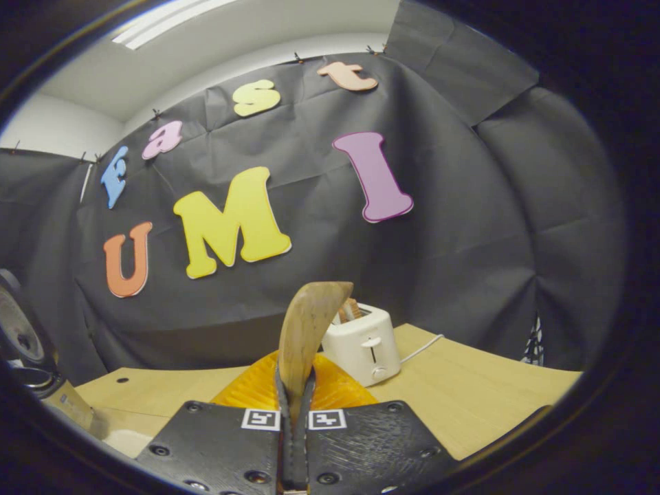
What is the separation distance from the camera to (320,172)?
2.009ft

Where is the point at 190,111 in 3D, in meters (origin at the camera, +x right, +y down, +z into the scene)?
(-0.620, -0.792, 0.752)

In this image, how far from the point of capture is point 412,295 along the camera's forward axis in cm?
59.7

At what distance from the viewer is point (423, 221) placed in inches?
23.10

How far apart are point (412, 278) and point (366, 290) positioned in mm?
138

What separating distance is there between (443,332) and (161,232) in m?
1.004

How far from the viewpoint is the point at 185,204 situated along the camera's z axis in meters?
0.643

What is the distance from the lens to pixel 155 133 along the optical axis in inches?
29.36

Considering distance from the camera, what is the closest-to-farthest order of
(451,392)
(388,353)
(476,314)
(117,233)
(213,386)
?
(451,392), (388,353), (213,386), (476,314), (117,233)

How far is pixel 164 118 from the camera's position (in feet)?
2.502

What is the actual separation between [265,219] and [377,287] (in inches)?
14.58

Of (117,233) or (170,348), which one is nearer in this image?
(170,348)

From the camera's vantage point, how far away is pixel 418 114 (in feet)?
1.978

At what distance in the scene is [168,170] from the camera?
68.8 cm

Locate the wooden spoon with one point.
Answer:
[308,329]

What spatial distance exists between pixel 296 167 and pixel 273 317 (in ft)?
1.621

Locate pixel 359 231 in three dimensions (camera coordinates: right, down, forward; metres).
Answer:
(0.077, -0.049, 0.585)

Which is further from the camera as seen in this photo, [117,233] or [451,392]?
[117,233]
